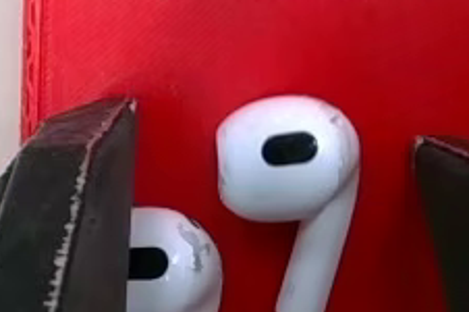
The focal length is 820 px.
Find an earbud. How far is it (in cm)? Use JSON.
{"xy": [287, 148], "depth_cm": 9.8}
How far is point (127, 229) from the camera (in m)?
0.093
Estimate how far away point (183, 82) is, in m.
0.105
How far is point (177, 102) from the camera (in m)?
0.105
